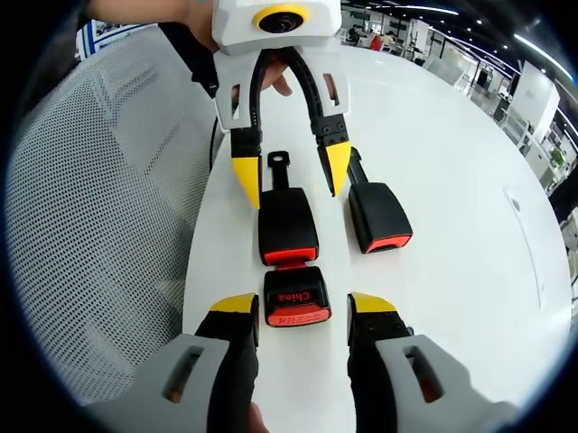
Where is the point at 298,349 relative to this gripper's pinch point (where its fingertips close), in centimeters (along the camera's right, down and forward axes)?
(-0.1, 4.9, 0.6)

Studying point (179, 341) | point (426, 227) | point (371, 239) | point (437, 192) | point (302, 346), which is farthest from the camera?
point (437, 192)

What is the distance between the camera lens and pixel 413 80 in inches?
19.02

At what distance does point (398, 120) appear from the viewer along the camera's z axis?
12.77 inches

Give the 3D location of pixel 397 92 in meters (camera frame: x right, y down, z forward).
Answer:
(0.301, -0.364, 0.415)

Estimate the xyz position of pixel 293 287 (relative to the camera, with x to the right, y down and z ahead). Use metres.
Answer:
(-0.002, 0.052, 0.134)

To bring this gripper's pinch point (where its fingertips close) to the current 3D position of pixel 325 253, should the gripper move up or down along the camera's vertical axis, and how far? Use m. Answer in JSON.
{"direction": "up", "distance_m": 0.026}

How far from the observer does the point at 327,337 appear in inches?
5.38

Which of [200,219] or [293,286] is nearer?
[293,286]

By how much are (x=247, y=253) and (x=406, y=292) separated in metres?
0.163

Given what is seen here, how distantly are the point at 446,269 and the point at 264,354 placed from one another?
212mm

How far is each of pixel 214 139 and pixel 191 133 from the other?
1.92 inches

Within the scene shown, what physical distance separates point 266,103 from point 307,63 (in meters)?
0.285

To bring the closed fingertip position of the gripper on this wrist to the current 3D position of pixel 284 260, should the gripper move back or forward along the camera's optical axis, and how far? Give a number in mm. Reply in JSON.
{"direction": "forward", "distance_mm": 30}

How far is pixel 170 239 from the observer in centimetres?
18.3

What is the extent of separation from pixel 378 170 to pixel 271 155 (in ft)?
0.488

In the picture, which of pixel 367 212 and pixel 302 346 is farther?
pixel 367 212

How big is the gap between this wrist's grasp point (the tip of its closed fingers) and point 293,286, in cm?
1.5

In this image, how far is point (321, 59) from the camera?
104 mm

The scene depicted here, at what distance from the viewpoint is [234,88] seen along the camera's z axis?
111 millimetres

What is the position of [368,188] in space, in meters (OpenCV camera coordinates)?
(0.076, -0.029, 0.190)

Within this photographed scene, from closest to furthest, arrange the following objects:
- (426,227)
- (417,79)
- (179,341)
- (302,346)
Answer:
(179,341) < (302,346) < (426,227) < (417,79)

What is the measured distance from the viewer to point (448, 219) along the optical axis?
0.202m

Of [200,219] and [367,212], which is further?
[200,219]

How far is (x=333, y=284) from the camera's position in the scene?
16.3cm

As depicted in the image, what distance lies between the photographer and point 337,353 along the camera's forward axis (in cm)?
12.9

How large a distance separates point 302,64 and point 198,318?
22.7cm
